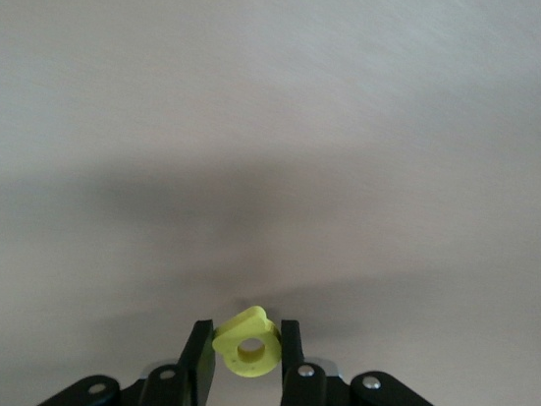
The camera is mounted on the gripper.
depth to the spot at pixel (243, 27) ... 0.15 m.
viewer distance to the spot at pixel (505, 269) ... 0.17 m.
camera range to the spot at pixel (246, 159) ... 0.16 m.
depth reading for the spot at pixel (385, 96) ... 0.15 m.
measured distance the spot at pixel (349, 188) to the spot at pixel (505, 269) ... 0.08 m.
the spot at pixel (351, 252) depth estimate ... 0.17 m.
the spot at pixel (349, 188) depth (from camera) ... 0.16 m.
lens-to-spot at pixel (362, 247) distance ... 0.17 m.
